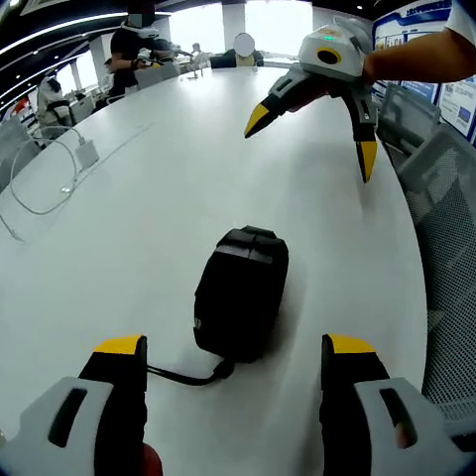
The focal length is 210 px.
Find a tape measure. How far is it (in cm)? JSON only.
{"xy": [242, 290], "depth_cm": 10.0}
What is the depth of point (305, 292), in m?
0.184
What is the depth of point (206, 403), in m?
0.126
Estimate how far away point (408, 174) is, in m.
0.294
